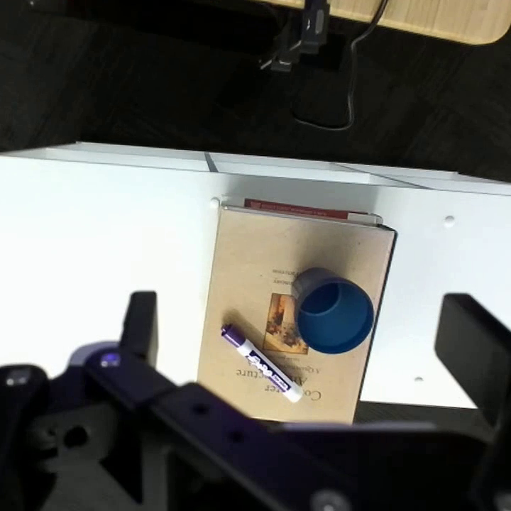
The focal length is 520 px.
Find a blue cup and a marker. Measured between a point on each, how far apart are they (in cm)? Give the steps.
Blue cup: at (336, 314), depth ≈ 56.4 cm
Marker: at (292, 391), depth ≈ 59.0 cm
Gap across the image ≈ 10.0 cm
Depth gap = 59.0 − 56.4 = 2.6 cm
Total distance = √(gap across the image² + depth gap²) = √(10.0² + 2.6²) = 10.3 cm
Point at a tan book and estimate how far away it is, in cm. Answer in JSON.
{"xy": [272, 243], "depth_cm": 56.7}
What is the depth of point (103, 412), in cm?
11.0
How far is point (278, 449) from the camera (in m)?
0.080
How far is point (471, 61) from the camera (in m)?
1.202
